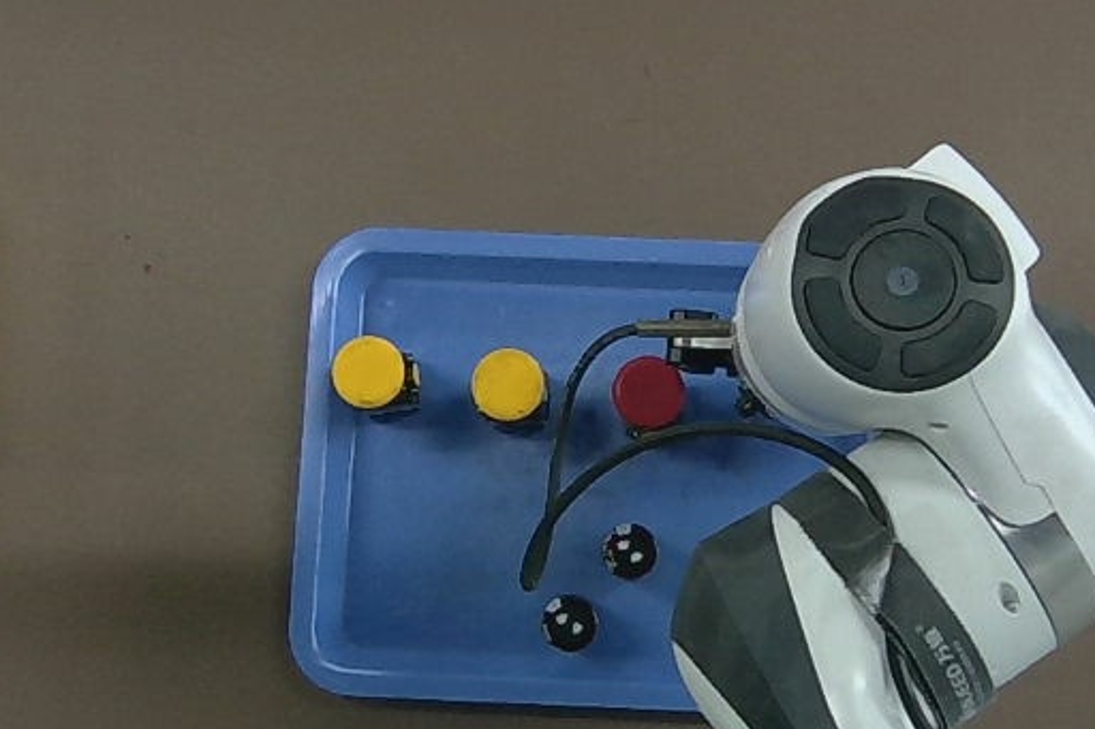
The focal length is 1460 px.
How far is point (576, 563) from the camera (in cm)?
84.5
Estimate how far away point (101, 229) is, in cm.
87.4
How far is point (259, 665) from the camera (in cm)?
84.1
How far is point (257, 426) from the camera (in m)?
0.854
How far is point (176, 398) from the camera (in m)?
0.856
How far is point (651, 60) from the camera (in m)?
0.883
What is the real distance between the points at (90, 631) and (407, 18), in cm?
40.6
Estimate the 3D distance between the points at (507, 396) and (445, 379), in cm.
8.4
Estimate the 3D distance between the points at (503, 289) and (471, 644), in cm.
20.7
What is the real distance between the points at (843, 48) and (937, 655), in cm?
50.3
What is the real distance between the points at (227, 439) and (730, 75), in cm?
36.7
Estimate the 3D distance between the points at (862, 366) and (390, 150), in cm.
50.1
